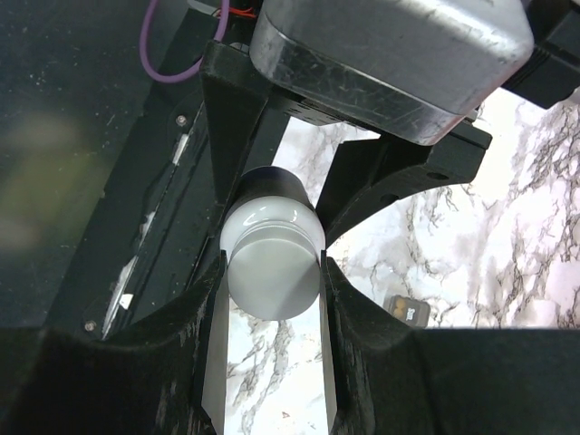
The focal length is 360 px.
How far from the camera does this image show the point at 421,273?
39.3 cm

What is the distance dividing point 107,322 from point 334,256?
0.817ft

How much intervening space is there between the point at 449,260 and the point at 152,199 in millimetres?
336

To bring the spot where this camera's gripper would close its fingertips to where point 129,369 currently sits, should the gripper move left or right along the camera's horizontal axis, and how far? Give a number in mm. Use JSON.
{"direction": "left", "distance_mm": 16}

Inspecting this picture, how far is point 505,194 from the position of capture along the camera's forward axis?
41.1 cm

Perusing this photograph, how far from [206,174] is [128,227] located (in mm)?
101

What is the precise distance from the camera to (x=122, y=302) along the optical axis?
373 mm

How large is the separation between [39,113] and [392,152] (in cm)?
42.1

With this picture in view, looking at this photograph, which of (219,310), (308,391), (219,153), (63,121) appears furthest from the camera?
(63,121)

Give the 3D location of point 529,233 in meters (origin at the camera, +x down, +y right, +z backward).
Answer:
(0.016, 0.273, -0.406)

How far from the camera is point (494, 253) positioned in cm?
40.0

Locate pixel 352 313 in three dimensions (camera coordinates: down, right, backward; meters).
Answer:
(0.023, 0.015, -0.088)

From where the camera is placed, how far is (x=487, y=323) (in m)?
0.389

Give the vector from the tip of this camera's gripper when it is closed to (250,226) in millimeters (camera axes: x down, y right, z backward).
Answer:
(-17, -12, -8)

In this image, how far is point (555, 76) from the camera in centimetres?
6.2

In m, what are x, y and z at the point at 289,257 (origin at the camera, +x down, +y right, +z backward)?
(0.015, -0.001, -0.140)

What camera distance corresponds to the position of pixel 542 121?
0.426 meters

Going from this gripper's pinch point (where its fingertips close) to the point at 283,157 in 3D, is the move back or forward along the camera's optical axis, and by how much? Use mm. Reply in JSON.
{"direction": "forward", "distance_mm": 255}

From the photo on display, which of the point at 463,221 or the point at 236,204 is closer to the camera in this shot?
the point at 236,204

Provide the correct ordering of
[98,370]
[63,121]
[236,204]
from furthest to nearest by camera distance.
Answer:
[63,121]
[236,204]
[98,370]

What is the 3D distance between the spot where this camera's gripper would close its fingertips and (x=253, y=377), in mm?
265

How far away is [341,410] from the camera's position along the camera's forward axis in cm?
8.5

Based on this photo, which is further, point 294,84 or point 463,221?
point 463,221

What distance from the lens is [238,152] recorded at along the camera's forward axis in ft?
0.475

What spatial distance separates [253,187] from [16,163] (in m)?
0.353

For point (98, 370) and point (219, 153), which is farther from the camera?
point (219, 153)

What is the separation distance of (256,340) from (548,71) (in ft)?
1.174
